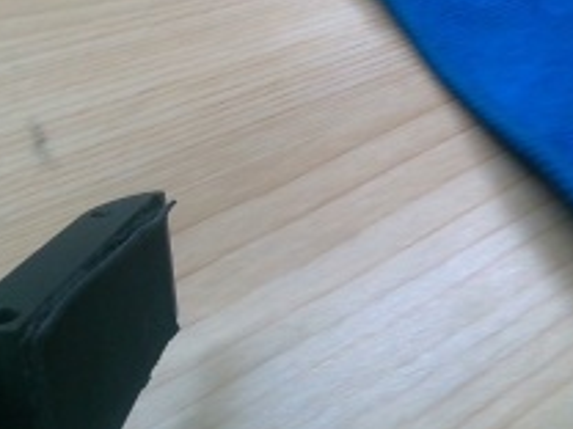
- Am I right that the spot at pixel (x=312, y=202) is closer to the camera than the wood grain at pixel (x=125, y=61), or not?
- yes
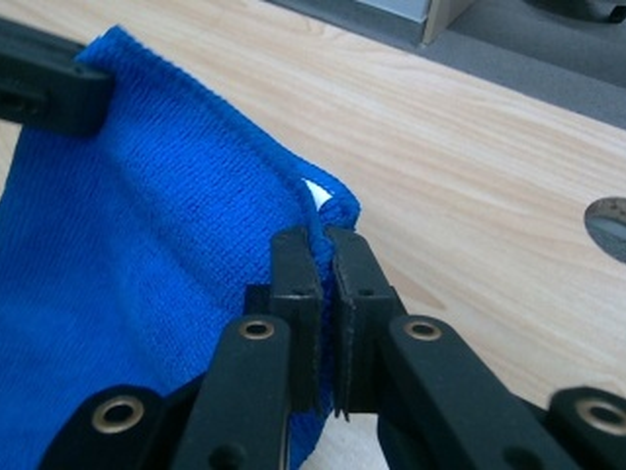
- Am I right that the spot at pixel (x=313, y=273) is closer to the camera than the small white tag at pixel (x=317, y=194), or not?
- yes
